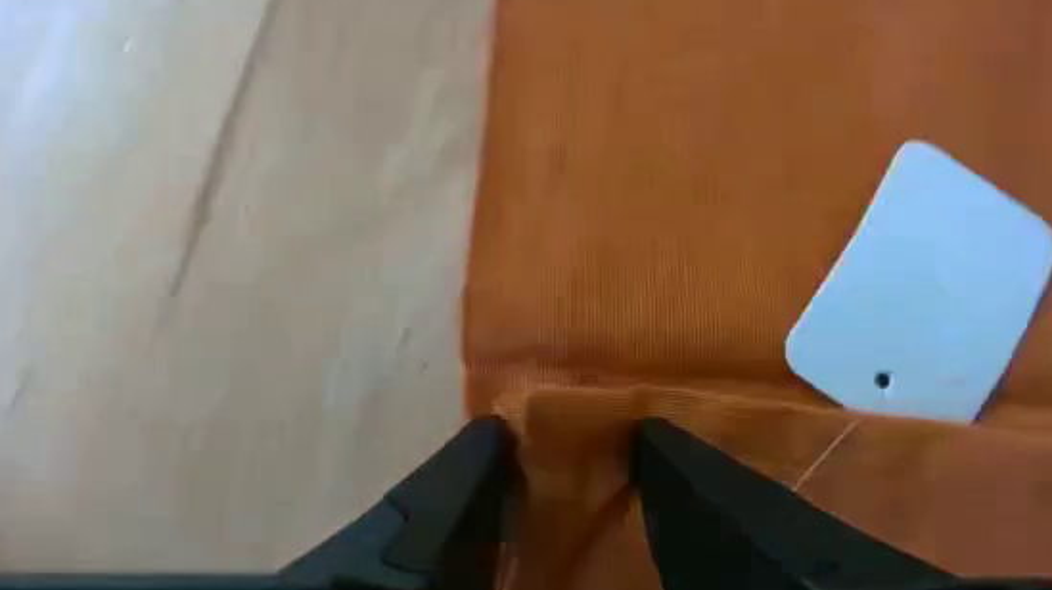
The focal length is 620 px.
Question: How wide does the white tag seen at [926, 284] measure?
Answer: ~36 mm

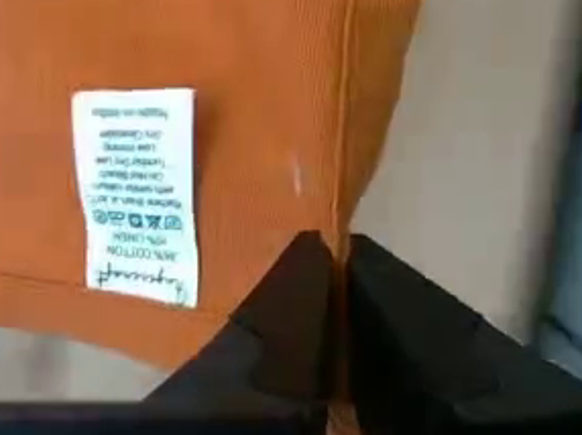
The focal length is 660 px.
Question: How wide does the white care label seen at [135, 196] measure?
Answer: ~38 mm

